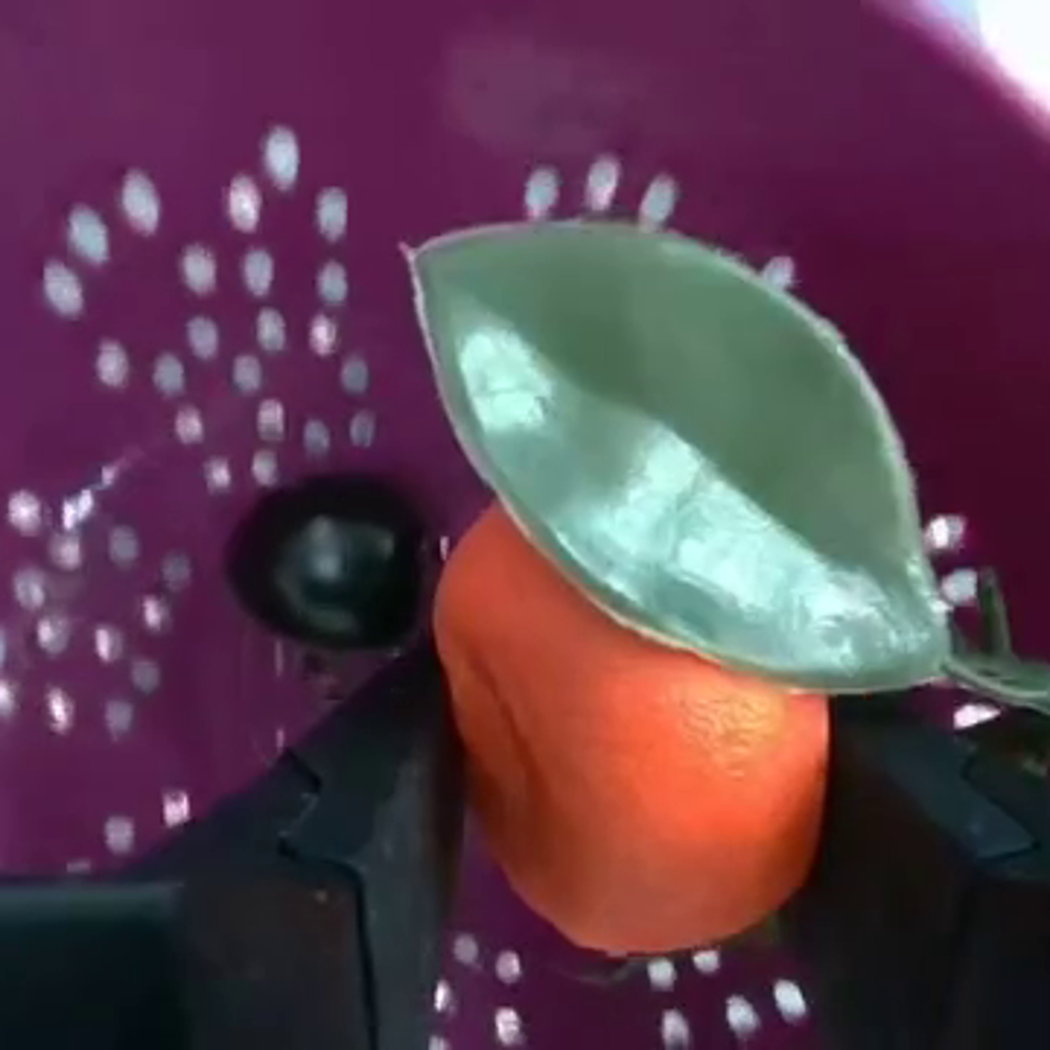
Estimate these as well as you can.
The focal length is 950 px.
What's the grasp width for the green leaf located at (x=660, y=398)?
[a] 4.4 centimeters [b] 3.1 centimeters
b
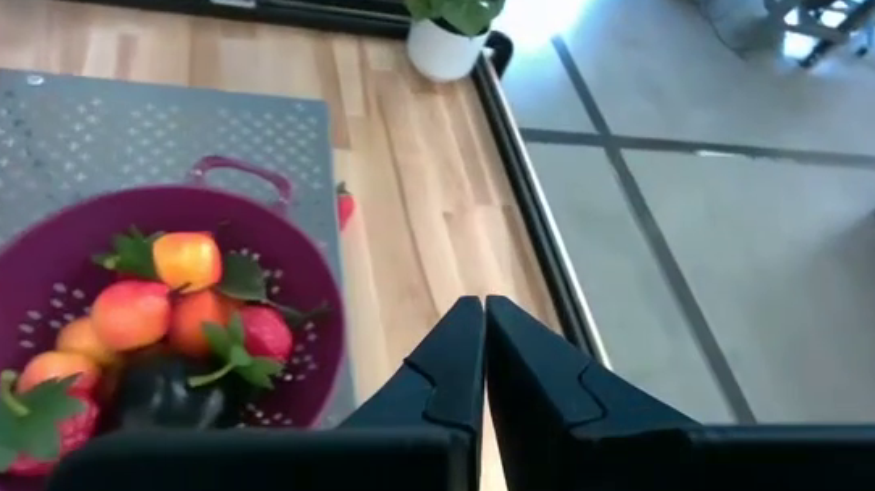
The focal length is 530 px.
What's the grasp width for the orange-red fruit located at (x=129, y=315)?
[a] 3.3 centimeters [b] 6.2 centimeters
a
